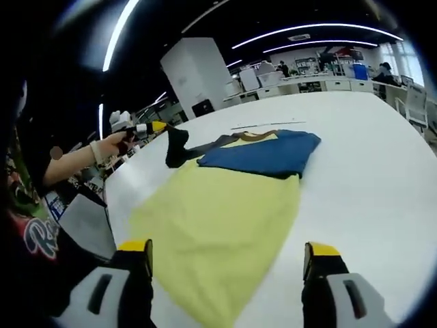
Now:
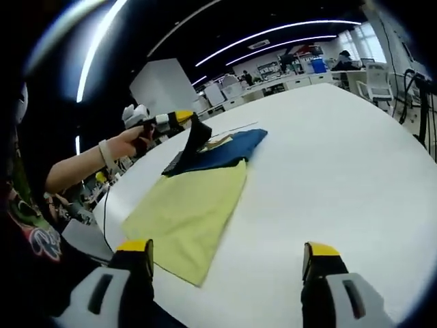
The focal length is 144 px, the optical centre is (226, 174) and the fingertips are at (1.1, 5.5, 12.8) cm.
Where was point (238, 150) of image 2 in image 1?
[288, 157]
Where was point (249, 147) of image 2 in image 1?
[304, 158]
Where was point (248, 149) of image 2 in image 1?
[303, 161]
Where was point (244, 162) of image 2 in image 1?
[297, 178]
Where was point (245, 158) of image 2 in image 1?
[299, 174]
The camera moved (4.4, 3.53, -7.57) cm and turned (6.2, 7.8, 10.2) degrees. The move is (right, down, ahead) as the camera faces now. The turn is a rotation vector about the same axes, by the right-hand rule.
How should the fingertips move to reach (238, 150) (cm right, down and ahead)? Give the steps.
Same point in image 1: (288, 157)
Lens distortion: too large to triangulate
Estimated depth ≈ 32.8 cm
Right of the camera ≈ 2.9 cm
Down from the camera ≈ -5.6 cm
Offset = (right, down, depth) - fingertips = (2.9, -5.6, 32.8) - (1.1, 5.5, 12.8) = (1.8, -11.1, 20.0) cm
Between the fingers? no
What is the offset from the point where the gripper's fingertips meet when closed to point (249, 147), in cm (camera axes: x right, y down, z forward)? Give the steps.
Same point in image 1: (304, 158)
Lens distortion: too large to triangulate
Estimated depth ≈ 31.2 cm
Right of the camera ≈ 5.2 cm
Down from the camera ≈ -5.9 cm
Offset = (right, down, depth) - fingertips = (5.2, -5.9, 31.2) - (1.1, 5.5, 12.8) = (4.1, -11.4, 18.4) cm
Between the fingers? no
